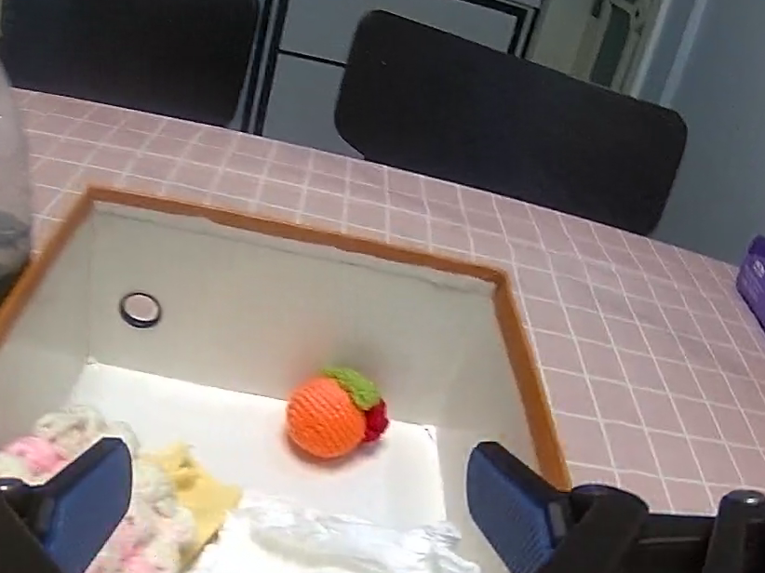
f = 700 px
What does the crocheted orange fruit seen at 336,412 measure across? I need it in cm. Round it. roughly 5 centimeters
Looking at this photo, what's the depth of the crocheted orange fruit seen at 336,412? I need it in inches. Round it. roughly 13 inches
